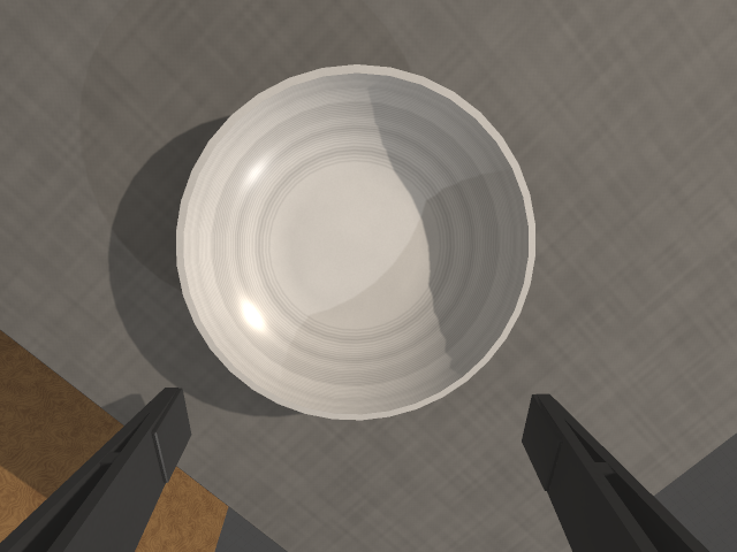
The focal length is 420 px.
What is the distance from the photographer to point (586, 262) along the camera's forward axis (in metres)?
0.218

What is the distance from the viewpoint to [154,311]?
0.203 meters

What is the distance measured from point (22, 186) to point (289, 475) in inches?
7.74

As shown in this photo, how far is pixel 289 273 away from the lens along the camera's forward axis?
7.89 inches

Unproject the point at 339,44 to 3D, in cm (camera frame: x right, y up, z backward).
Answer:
(-1.3, 10.2, -18.3)

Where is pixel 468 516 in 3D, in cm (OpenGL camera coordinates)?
(5.8, -14.2, -24.8)

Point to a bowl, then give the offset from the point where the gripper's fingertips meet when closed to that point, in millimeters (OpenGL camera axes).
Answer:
(356, 242), offset (-3, 53, -90)

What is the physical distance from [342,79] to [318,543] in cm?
24.8

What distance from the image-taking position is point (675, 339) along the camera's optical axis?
0.232 meters

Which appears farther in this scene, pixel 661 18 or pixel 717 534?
pixel 717 534

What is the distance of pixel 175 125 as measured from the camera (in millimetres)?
184

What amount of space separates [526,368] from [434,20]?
0.582ft

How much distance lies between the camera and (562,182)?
0.678 ft

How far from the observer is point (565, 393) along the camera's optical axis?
0.234 m

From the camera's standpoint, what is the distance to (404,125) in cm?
18.0

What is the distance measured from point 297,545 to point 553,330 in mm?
191

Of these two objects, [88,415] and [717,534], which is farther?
[717,534]

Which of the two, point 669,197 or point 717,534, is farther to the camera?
point 717,534
